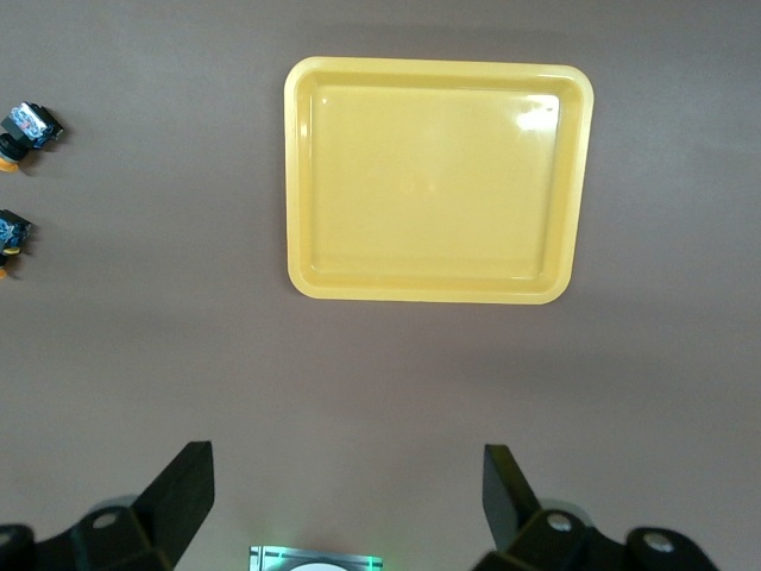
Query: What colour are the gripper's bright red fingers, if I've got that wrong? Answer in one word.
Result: Black
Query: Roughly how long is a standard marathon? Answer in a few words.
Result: About 42 kilometres
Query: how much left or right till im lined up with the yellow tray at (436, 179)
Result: 3.0 in to the right
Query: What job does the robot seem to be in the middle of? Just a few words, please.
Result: Possibly putting small items on a tray
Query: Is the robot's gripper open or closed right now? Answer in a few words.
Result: It's open
